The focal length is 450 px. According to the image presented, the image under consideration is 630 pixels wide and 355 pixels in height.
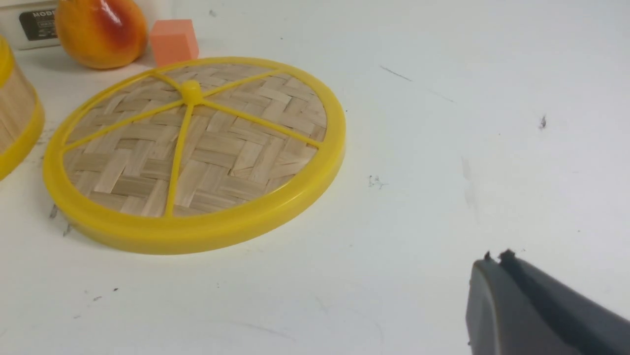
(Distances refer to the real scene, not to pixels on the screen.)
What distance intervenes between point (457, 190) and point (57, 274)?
26.3cm

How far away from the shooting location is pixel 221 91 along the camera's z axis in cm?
35.0

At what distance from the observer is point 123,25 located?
42.4 centimetres

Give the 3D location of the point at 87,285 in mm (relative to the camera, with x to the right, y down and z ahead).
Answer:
(-140, 59, 266)

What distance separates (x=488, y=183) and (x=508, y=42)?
0.224 metres

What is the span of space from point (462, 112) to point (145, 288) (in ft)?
0.912

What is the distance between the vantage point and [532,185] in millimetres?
311

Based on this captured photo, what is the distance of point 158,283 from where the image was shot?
0.868 feet

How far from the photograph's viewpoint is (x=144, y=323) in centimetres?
24.6

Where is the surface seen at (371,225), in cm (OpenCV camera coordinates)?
(3.1, 2.6, 29.1)

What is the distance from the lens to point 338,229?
0.289m

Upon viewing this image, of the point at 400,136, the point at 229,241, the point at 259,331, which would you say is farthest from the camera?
the point at 400,136

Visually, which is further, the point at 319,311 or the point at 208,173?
the point at 208,173

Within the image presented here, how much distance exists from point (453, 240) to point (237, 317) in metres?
0.138

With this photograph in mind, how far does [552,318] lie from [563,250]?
21.2 cm

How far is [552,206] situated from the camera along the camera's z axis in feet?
0.973

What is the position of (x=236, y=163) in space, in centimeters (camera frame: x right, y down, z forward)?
(-5.9, -1.5, 29.9)

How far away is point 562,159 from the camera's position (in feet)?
1.080

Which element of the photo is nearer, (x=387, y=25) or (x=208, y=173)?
(x=208, y=173)

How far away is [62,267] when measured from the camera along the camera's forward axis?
276 mm

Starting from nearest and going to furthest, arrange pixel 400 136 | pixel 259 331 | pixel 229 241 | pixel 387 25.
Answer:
1. pixel 259 331
2. pixel 229 241
3. pixel 400 136
4. pixel 387 25

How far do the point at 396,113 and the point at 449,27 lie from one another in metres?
0.178

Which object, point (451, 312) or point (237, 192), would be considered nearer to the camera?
point (451, 312)
